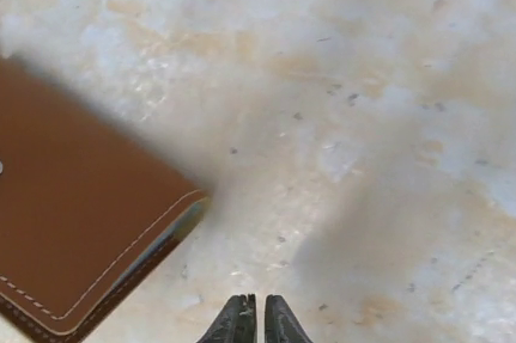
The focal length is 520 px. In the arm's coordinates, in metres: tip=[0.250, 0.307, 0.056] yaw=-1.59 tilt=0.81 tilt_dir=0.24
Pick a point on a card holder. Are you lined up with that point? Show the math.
Card holder: at (47, 209)
Where the gripper would land if lowered vertically: (287, 280)
Gap right in the image ~ -0.061 m
Gap up in the image ~ 0.026 m
Image right, in the arm's axes = (cos(yaw), sin(yaw)) = (cos(-1.59), sin(-1.59)) = (-0.019, -1.000)
Image up, in the arm's axes = (-sin(yaw), cos(yaw)) = (1.000, -0.019)
Move = gap right * image right + gap up * image up = -0.061 * (-0.019, -1.000) + 0.026 * (1.000, -0.019) = (0.027, 0.061) m
Goal = tip + move = (0.250, 0.307) + (0.027, 0.061) = (0.277, 0.368) m
Distance to move = sqrt(0.027**2 + 0.061**2) = 0.067 m
Lined up (within 0.02 m)? 0.067 >= 0.02, so no
